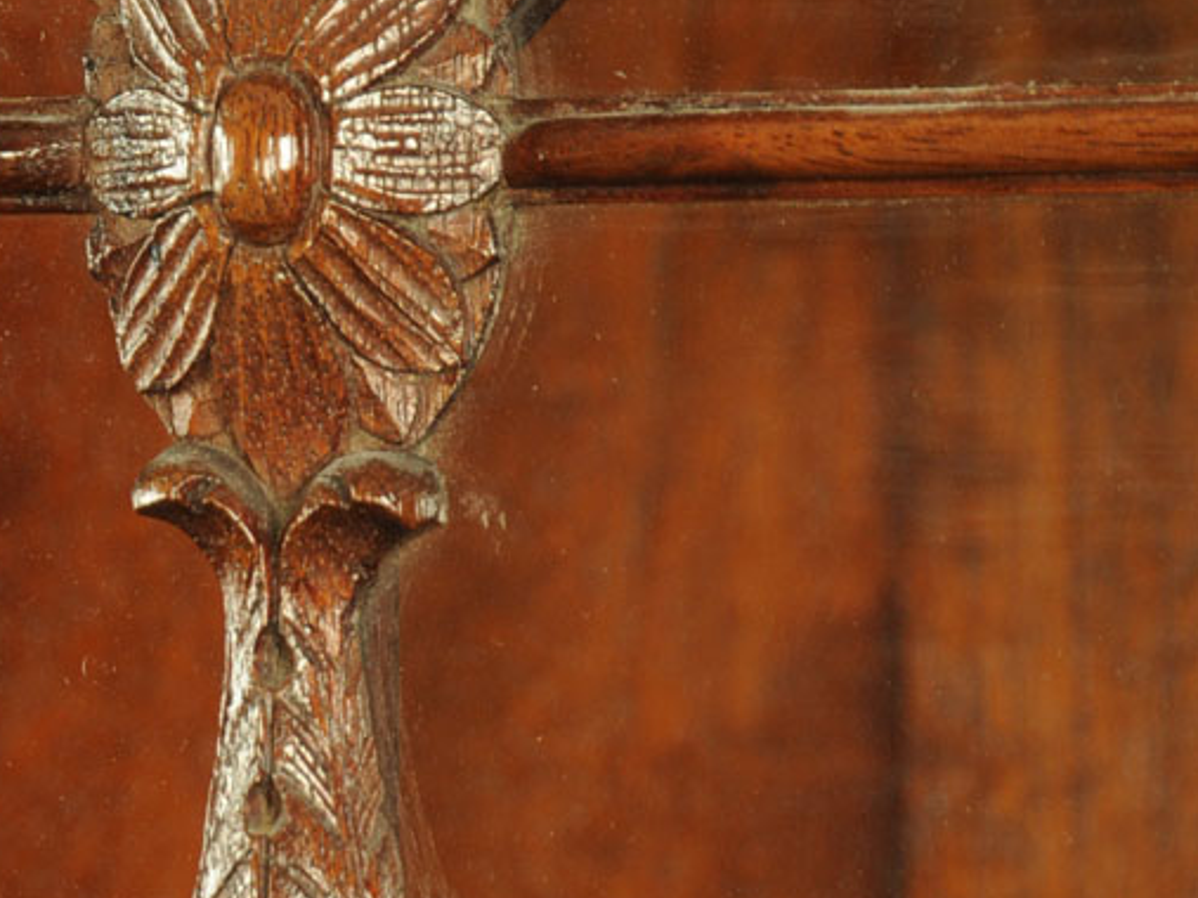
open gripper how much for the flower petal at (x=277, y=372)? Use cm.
I'd estimate 1.2 cm.

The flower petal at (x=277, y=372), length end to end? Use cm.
About 2.2 cm.

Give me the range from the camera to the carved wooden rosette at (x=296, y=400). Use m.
Depth: 0.490 m.

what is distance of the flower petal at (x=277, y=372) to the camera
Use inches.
19.3 in from the camera.

